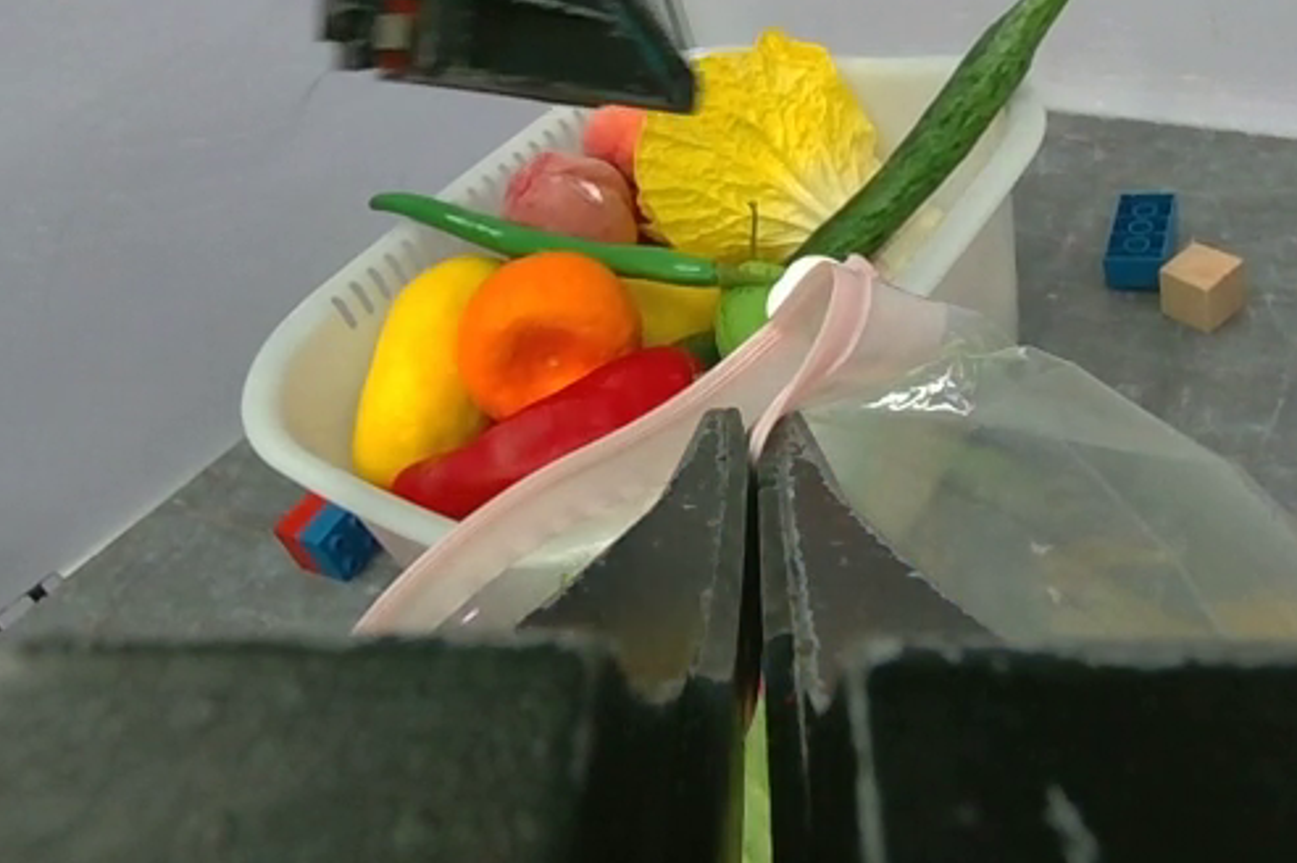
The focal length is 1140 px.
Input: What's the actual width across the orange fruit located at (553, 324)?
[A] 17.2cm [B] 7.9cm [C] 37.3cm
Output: [B] 7.9cm
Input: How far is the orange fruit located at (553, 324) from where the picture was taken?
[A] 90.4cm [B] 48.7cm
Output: [B] 48.7cm
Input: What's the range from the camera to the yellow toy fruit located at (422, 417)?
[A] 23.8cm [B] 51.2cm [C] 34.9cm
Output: [B] 51.2cm
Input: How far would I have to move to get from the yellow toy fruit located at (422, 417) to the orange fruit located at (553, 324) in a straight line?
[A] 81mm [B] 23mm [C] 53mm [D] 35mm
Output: [A] 81mm
